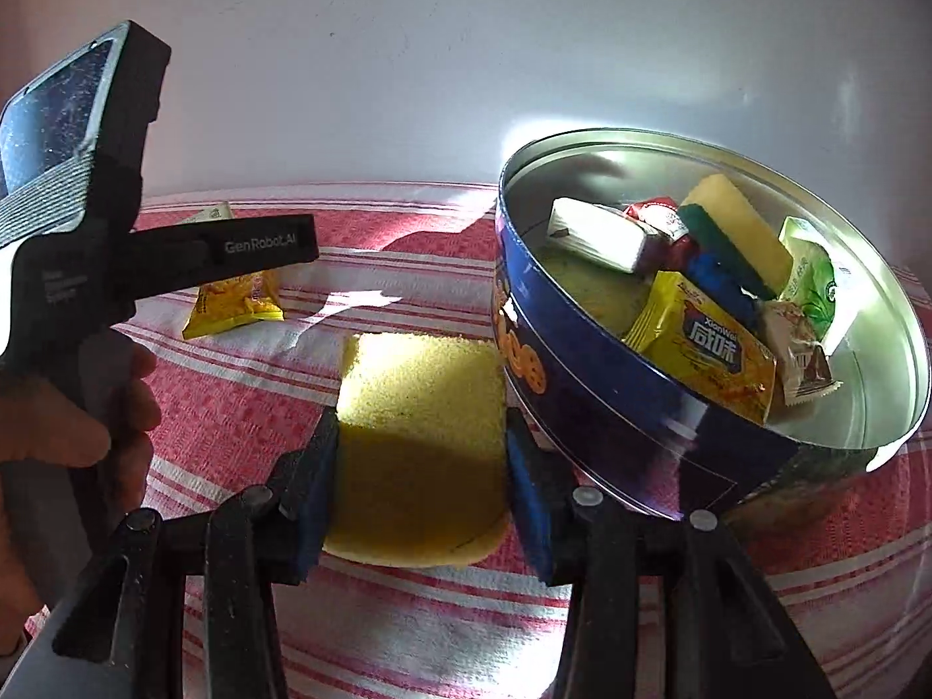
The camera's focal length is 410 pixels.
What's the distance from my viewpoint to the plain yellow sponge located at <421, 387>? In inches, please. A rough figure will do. About 4 in
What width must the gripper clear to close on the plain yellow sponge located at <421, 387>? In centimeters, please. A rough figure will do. About 4 cm
